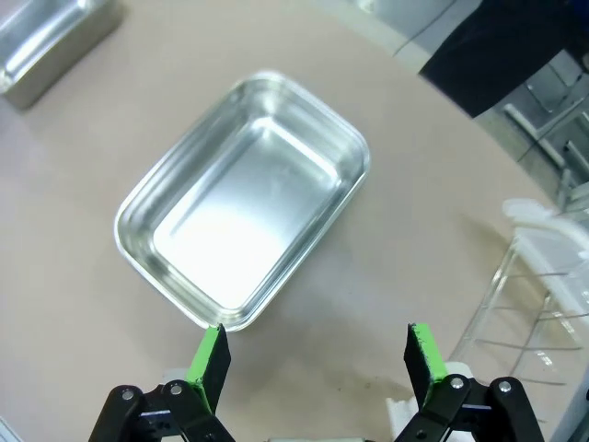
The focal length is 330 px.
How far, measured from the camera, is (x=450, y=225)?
1.010 feet

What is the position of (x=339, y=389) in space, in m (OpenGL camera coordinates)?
(0.039, -0.140, -0.268)

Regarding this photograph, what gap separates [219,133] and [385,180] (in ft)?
0.519

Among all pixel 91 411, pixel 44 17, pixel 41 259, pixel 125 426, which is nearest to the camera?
pixel 125 426

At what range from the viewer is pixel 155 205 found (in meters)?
0.257

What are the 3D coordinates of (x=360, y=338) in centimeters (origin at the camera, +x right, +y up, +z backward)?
(5.7, -9.6, -27.8)

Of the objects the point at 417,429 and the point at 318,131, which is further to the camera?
the point at 318,131

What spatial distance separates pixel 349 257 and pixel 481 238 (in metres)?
0.148

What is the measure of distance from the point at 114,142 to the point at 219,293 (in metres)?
0.179

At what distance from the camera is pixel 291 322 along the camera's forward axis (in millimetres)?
275

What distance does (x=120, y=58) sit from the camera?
303mm

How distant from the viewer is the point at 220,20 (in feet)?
1.064

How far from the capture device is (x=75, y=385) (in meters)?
0.239

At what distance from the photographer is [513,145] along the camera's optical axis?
1406 millimetres

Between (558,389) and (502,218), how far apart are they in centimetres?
23.9

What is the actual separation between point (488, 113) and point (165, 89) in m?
1.638

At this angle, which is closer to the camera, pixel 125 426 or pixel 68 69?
pixel 125 426

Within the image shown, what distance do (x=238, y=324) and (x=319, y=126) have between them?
0.173 metres

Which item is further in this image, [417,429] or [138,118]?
[138,118]

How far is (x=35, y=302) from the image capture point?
24.8 centimetres

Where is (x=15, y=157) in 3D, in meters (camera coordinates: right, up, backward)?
(-0.309, 0.080, -0.269)

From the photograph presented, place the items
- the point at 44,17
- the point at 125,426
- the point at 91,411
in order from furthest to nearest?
the point at 44,17
the point at 91,411
the point at 125,426

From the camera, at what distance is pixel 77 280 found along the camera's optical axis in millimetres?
259
